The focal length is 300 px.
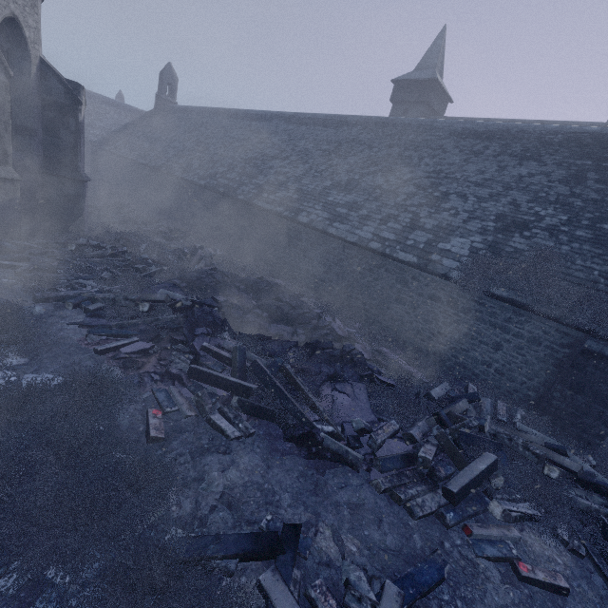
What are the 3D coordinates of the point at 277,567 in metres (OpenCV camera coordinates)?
(-0.29, 2.91, 3.36)

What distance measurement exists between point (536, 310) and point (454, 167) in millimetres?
7338

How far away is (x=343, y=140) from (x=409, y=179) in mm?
6243

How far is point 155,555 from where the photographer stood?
316cm

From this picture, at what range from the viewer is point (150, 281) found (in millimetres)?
9320

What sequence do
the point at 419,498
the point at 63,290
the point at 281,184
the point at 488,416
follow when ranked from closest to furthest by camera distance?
the point at 419,498, the point at 488,416, the point at 63,290, the point at 281,184

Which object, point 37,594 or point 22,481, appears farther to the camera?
point 22,481

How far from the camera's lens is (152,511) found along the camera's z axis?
3281 millimetres

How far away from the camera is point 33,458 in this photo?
3518 mm

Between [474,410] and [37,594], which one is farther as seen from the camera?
[474,410]

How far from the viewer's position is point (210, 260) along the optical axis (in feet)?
44.0

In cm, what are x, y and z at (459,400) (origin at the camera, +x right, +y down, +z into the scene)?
(353, 219, 690)

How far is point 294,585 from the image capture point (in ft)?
10.7

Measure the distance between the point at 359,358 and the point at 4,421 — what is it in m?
6.39

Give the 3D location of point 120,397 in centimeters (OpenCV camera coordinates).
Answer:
(-302, 154, 499)

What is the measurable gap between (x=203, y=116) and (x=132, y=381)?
29850mm

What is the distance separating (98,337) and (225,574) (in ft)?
17.6

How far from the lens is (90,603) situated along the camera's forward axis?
2.53m

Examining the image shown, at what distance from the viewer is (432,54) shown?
2658 cm

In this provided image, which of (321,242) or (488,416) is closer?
(488,416)

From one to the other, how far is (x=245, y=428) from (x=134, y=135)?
35.2 meters

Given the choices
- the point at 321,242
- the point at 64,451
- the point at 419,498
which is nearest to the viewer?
the point at 64,451

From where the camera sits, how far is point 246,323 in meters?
8.14
